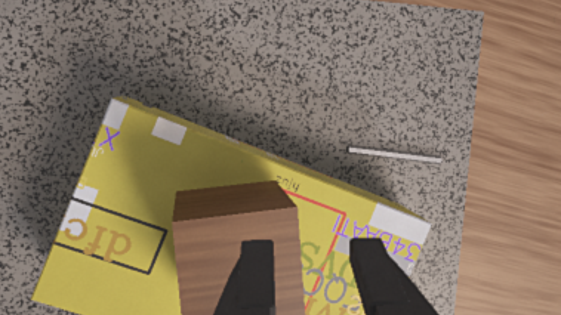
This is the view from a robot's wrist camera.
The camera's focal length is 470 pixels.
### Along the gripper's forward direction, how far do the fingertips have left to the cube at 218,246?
4.6 cm.

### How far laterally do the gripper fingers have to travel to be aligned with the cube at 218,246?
2.9 cm to the left.

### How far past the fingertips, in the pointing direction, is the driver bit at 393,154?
14.3 cm.

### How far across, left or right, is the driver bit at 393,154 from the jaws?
6.1 cm to the right.

